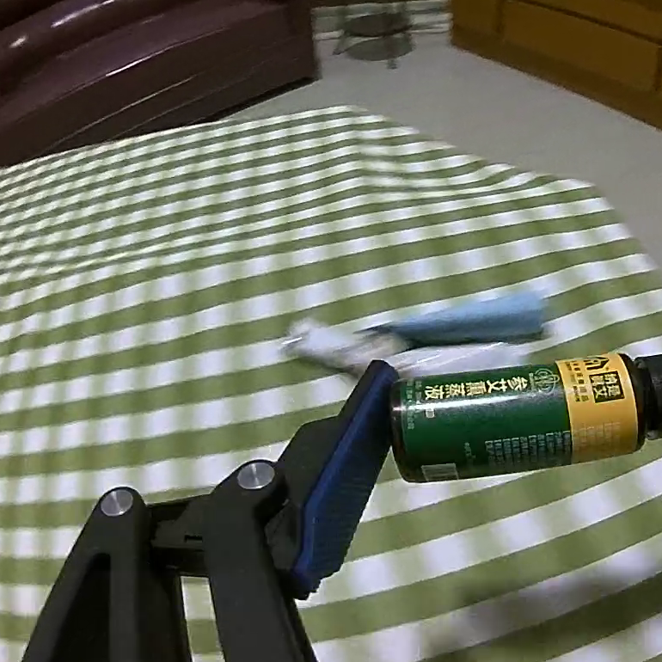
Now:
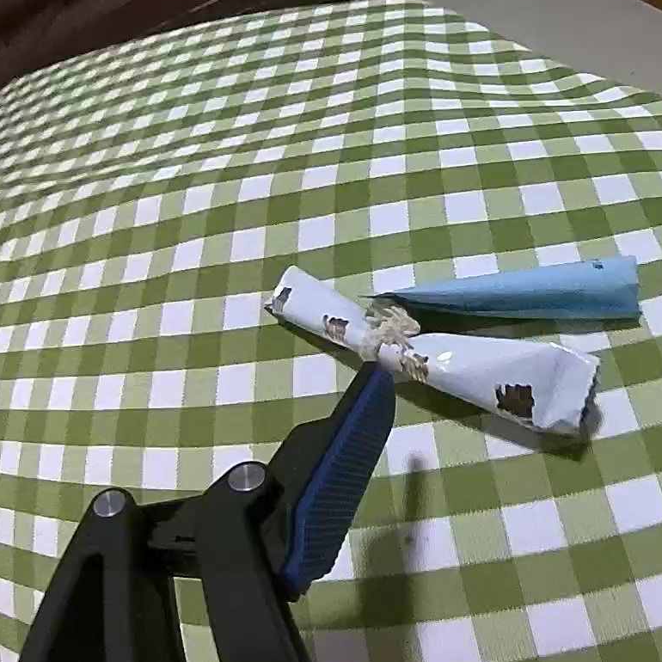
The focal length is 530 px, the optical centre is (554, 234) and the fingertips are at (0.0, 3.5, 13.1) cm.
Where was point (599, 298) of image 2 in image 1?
[519, 320]
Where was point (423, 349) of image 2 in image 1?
[410, 358]
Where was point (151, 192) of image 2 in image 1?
[170, 272]
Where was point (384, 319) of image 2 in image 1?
[382, 342]
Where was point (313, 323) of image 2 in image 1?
[324, 355]
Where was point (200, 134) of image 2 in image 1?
[195, 227]
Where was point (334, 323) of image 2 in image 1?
[339, 352]
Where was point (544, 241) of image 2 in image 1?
[478, 288]
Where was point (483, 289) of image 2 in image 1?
[443, 319]
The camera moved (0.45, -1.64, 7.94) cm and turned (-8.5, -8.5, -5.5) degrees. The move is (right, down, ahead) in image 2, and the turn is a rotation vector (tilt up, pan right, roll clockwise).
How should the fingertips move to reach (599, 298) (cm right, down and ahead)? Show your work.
Same point in image 1: (519, 320)
Lens distortion: small
With the camera's turn undone = (519, 320) rotated by (8.5, 8.5, 5.5) degrees = (594, 241)
Shift in y = 241 - 298 = -57 px
Pixels from centre = 241 - 234 = 7 px
Depth = (focal length * move down - pixels from centre * move ahead) / shift = (530 * (-1.64) - 7 * 7.94) / (-57) = (-869.2 - 55.58) / (-57) = -924.78 / (-57) = 16.2 cm
Right of the camera = (x - centre x) * depth / focal length = (599 - 554) * 16.2 / 530 = 1.4 cm
Down from the camera = (y - centre y) * depth / focal length = (298 - 234) * 16.2 / 530 = 2.0 cm
Offset = (right, down, depth) - fingertips = (1.4, 2.0, 16.2) - (0.0, 3.5, 13.1) = (1.4, -1.5, 3.1) cm
If I closed now, would that point be between the fingertips? no
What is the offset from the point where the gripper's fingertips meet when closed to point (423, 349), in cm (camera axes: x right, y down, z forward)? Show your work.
Same point in image 1: (410, 358)
Lens distortion: small
With the camera's turn undone = (410, 358) rotated by (8.5, 8.5, 5.5) degrees = (487, 265)
Shift in y = 265 - 349 = -84 px
Pixels from centre = 265 - 234 = 31 px
Depth = (focal length * move down - pixels from centre * move ahead) / shift = (530 * (-1.64) - 31 * 7.94) / (-84) = (-869.2 - 246.14) / (-84) = -1115.34 / (-84) = 13.3 cm
Right of the camera: about -3.4 cm
Down from the camera: about 3.0 cm
Offset = (right, down, depth) - fingertips = (-3.4, 3.0, 13.3) - (0.0, 3.5, 13.1) = (-3.4, -0.5, 0.2) cm
If I closed now, would that point be between the fingertips? maybe
